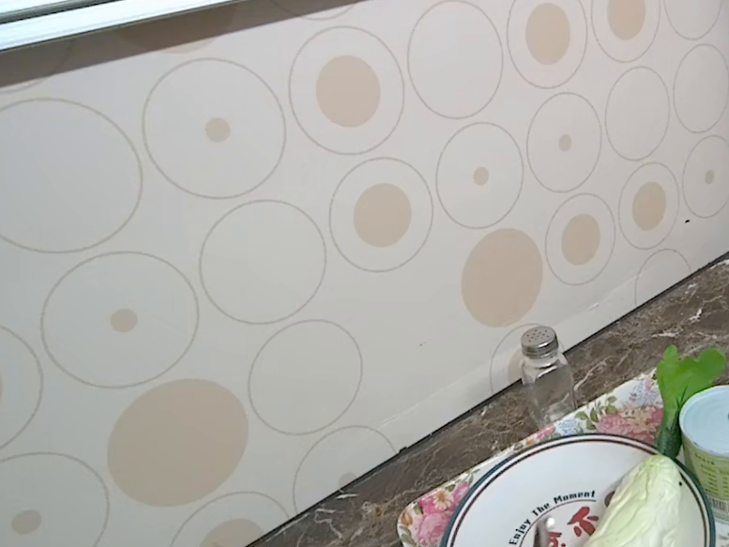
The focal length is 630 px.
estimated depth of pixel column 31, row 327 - 21.6 in
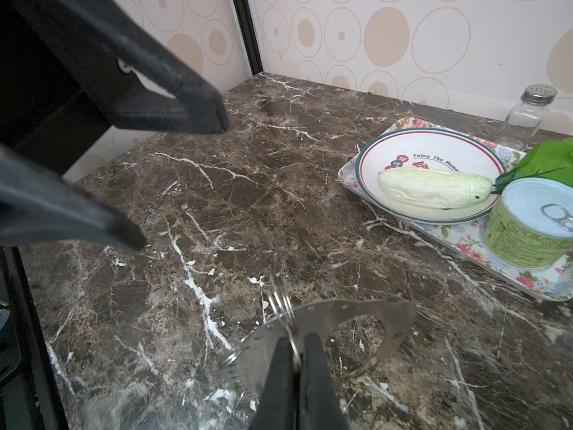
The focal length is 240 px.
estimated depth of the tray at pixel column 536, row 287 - 9.4 in
